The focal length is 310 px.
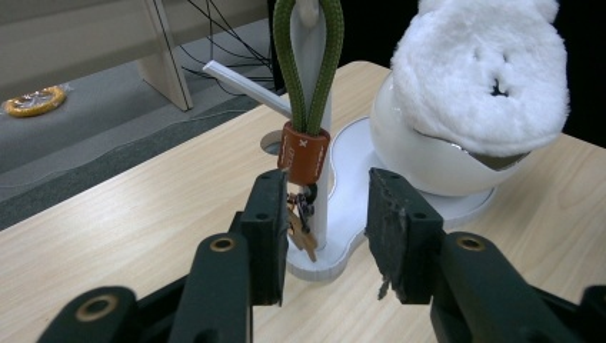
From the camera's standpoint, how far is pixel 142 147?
1.408 metres

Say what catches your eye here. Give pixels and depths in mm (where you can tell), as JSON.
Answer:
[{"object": "brown band", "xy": [305, 153]}, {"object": "green looped strap", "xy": [309, 65], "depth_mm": 135}]

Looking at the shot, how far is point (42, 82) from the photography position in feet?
3.878

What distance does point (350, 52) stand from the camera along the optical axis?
1321mm

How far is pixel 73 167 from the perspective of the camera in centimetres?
131.6

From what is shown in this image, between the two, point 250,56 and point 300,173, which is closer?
point 300,173

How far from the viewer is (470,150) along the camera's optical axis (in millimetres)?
220

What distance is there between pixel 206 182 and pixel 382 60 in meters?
1.096

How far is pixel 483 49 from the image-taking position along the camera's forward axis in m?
0.232

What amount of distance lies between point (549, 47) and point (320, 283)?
0.255 meters

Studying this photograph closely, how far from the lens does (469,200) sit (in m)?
0.280

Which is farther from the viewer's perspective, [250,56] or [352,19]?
[250,56]

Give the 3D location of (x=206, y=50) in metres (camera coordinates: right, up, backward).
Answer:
(-0.636, 0.798, -2.038)

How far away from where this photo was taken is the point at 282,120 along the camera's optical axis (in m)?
0.405

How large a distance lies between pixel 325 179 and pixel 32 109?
2012 mm

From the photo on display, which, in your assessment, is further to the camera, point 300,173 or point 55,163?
point 55,163

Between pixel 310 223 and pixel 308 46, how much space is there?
4.97 inches

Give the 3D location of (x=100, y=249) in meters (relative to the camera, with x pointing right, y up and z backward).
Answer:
(-0.177, -0.068, -0.270)
